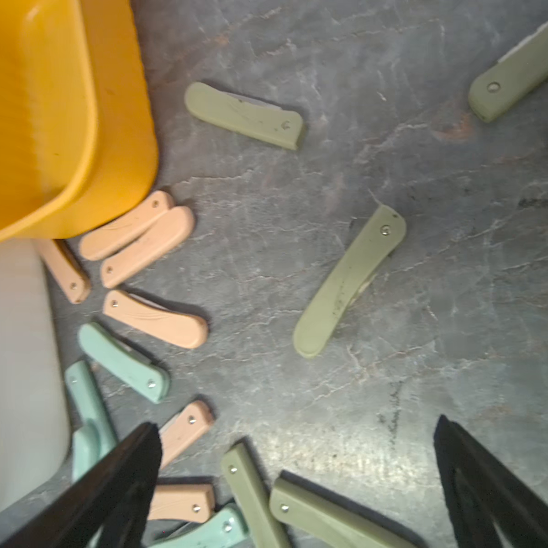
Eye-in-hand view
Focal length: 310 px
If the end effector travels 0.1 m straight along where it's pointed, does it stop short of the yellow box at pixel (47, 135)? Write 1 for yes and 0 for no. Answer: 1
which direction should the robot hand go, and how much, to face the yellow box at pixel (47, 135) straight on
(Unit: metres) Answer: left by 0.231 m, up by 0.063 m
